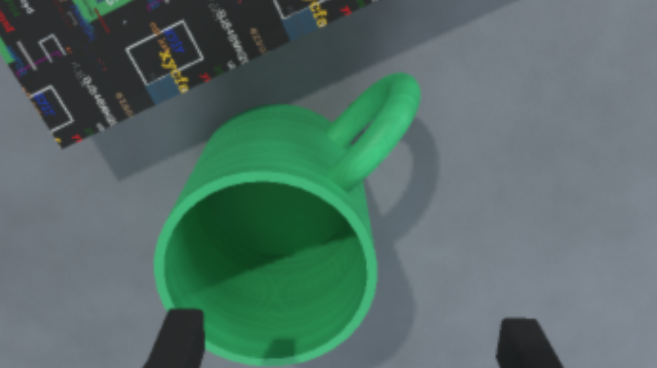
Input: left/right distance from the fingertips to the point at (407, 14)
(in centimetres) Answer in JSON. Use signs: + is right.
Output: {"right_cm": 2.4}
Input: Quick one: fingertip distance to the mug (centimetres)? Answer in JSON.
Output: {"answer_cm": 12.7}
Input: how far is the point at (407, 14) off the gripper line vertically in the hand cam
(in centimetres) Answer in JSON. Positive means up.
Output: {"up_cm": 5.7}
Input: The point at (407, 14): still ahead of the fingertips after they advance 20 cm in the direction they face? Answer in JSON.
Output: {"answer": false}
